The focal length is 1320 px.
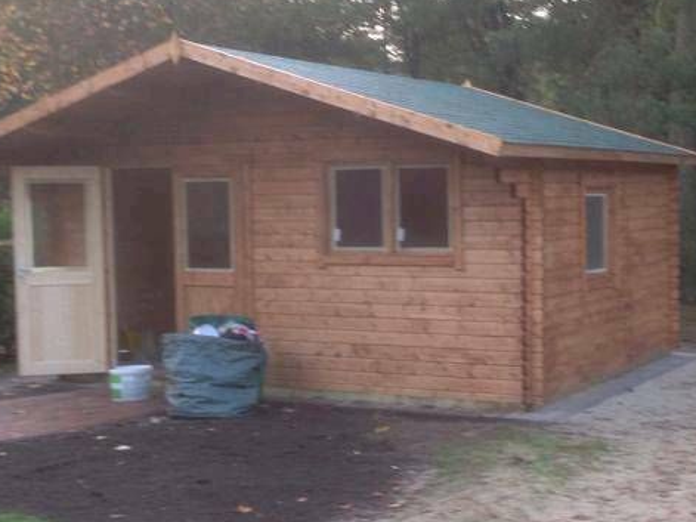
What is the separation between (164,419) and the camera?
37.1 ft

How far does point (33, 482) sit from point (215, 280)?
14.1 feet

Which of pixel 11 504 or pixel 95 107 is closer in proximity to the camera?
pixel 11 504

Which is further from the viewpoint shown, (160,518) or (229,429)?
(229,429)

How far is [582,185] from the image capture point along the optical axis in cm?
1266

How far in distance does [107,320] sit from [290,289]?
2.35 metres

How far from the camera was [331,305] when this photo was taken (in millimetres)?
12315

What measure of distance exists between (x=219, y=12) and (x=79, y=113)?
13.1m

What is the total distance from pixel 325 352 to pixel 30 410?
2.75 metres

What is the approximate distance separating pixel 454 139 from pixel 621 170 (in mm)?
3944

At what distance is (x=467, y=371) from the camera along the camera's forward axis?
11.7m

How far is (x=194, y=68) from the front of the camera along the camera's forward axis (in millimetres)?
11761

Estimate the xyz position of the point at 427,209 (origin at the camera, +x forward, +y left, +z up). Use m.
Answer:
(11.88, -0.72, 0.46)

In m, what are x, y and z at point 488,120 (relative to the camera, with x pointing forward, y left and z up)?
(12.13, -1.29, 1.29)

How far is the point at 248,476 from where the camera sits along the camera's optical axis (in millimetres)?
9211

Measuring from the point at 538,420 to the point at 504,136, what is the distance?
2.42m

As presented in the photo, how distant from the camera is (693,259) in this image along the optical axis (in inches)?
927

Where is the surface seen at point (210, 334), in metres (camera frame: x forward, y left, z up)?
(11.47, 1.18, -0.64)

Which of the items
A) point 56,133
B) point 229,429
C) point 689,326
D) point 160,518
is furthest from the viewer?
point 689,326

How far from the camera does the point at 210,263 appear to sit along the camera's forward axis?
13173 mm

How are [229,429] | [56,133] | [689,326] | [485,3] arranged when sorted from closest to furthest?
[229,429] → [56,133] → [689,326] → [485,3]

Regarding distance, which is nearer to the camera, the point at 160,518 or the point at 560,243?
the point at 160,518

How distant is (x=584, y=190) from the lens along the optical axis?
41.7 ft
